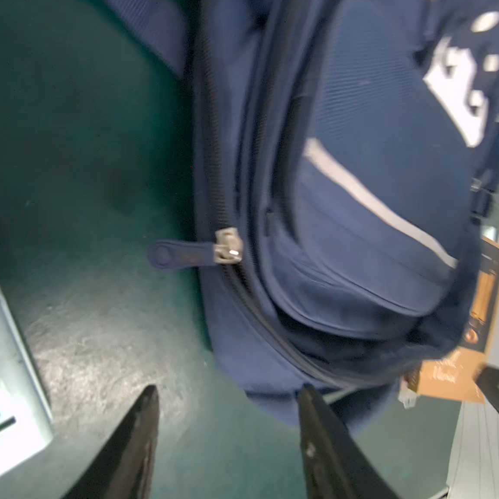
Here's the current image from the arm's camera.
How far is the backpack strap located at 150,14 in front of your fingers, counting only the direction they point?
approx. 10.5 cm
In the gripper's frame, where vertically is the backpack strap located at 150,14 compared with the gripper's line of pointing?
11.6 cm up
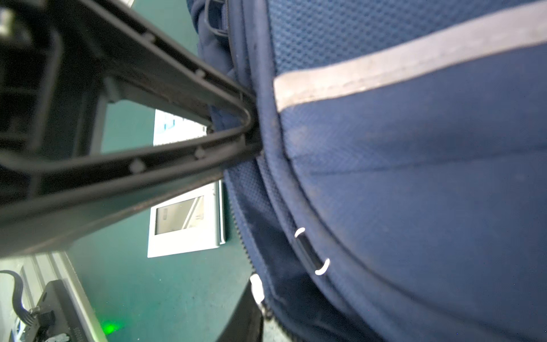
In the gripper's frame, where vertically is the navy backpack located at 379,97 compared with the gripper's line of pointing?
8.1 cm up
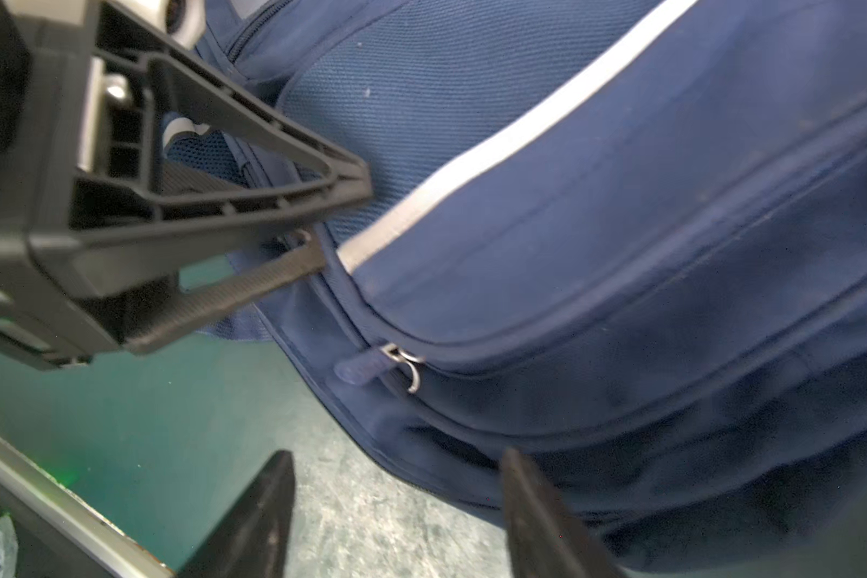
In the gripper's frame, where vertically is the backpack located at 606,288 compared with the gripper's line of pointing?
3.3 cm up
